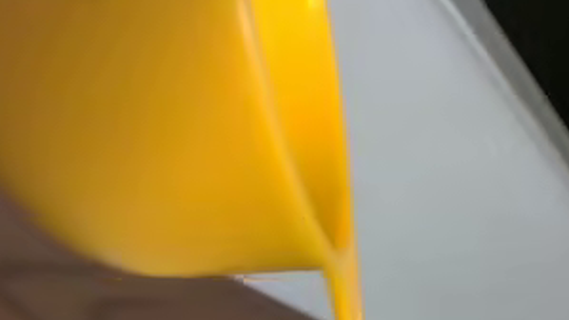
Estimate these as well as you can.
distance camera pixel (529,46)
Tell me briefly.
Estimated at 0.603 meters.
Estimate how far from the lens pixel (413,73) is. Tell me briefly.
Pixel (413,73) sits about 0.521 meters away.
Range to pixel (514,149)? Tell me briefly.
I'd say 0.607 meters.
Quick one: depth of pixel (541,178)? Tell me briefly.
Around 0.645 meters.
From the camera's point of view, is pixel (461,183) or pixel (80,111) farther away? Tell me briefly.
Pixel (461,183) is the more distant one.
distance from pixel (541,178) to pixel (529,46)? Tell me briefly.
Around 0.144 meters.
